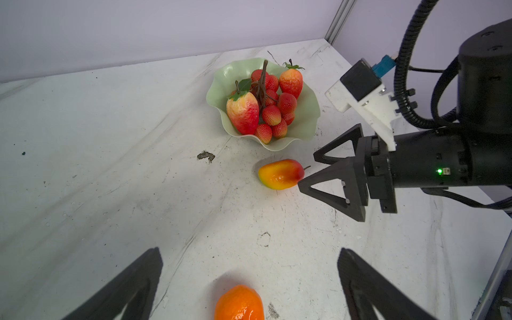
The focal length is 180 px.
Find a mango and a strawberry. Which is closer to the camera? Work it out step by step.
Mango: at (280, 175), depth ≈ 30.2 cm
Strawberry: at (290, 79), depth ≈ 36.0 cm
Comparison: 30.2 < 36.0
Closer: mango
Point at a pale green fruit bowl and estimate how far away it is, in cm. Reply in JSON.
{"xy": [239, 70], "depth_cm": 39.5}
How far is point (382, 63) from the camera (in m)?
0.17
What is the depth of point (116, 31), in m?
0.38
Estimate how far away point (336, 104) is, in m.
0.20
